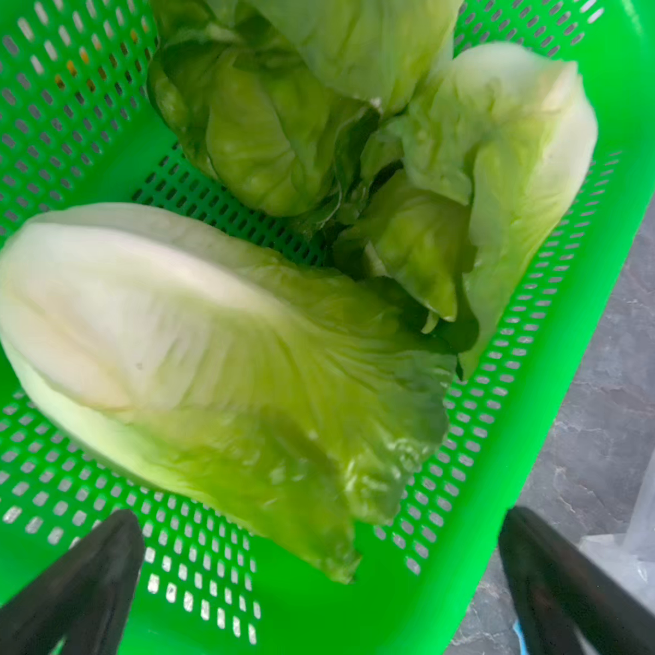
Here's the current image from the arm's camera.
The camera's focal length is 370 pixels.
Question: Find the distance between the chinese cabbages at pixel (210, 351) and the camera.
A) 13 centimeters
B) 7 centimeters
Answer: A)

Question: how much to nudge the hand left or right for the chinese cabbages at pixel (210, 351)
A) left 4 centimeters
B) right 4 centimeters
Answer: A)

Question: Based on the wrist camera, what up or down move of the end effector aligns it with the chinese cabbages at pixel (210, 351)?
A) down 2 centimeters
B) up 2 centimeters
Answer: B)

